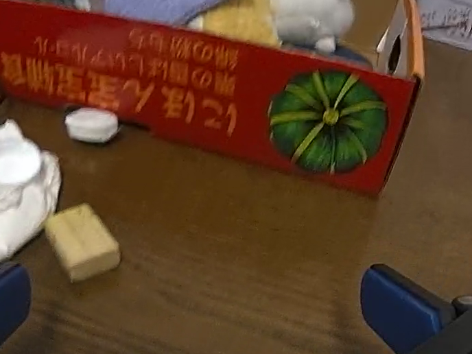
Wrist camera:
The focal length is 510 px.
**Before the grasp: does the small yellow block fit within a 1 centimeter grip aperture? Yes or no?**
No

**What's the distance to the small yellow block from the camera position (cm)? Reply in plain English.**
About 20.0 centimeters.

